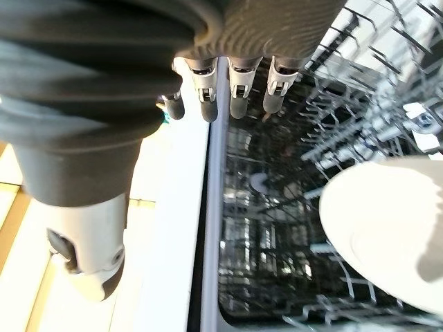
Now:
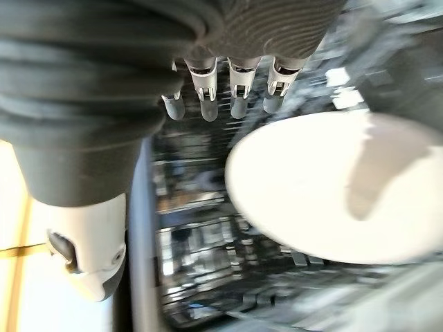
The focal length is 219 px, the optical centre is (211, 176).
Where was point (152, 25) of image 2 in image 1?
on the gripper
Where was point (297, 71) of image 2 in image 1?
on the gripper
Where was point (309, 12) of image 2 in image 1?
on the gripper
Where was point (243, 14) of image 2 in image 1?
on the gripper
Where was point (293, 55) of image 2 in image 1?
on the gripper
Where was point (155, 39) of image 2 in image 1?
on the gripper
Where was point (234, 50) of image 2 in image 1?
on the gripper
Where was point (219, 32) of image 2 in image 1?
on the gripper
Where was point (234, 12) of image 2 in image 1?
on the gripper
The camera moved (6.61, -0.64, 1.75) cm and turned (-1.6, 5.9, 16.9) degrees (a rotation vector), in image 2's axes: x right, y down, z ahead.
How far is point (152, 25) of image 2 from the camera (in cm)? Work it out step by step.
Match in image 1: it moves with the camera, so can't triangulate
Depth ≈ 4.9 cm
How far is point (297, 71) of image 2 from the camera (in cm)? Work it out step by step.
Match in image 1: it moves with the camera, so can't triangulate
Depth ≈ 12.4 cm
